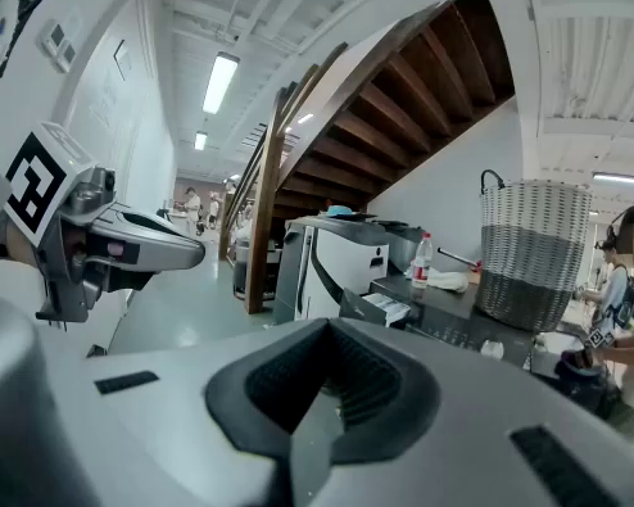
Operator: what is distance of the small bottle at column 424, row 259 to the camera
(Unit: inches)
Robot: 28.0
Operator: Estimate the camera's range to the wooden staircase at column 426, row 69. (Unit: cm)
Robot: 86.7
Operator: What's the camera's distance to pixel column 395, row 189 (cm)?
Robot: 208.8
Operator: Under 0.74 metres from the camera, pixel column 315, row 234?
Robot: No.
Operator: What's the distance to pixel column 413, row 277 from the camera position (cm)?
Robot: 75.5
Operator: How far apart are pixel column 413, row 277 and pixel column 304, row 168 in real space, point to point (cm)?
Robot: 135.6
